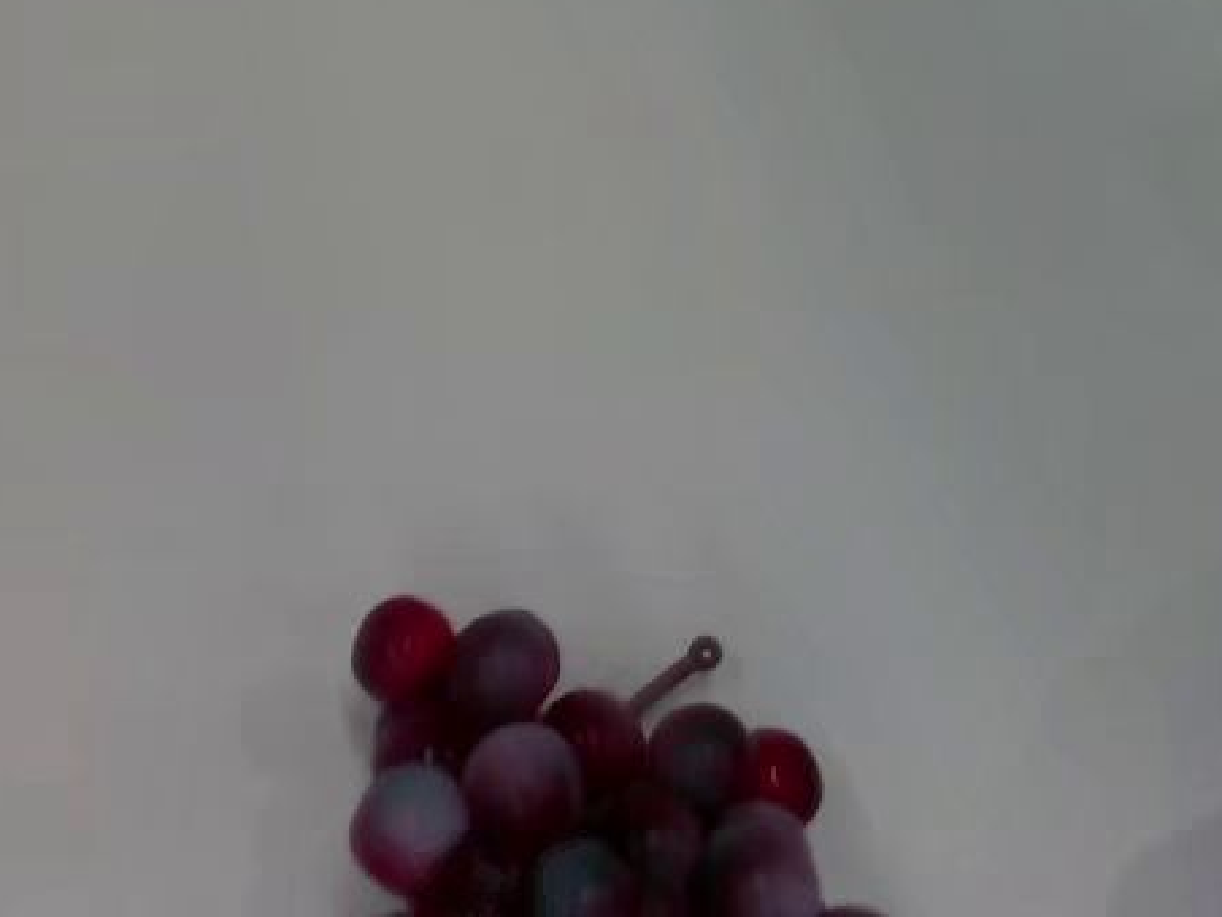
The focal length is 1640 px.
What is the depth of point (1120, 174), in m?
0.409
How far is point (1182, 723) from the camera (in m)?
0.332
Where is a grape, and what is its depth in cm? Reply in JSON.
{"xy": [523, 774], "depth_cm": 26.5}
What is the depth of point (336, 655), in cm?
31.9
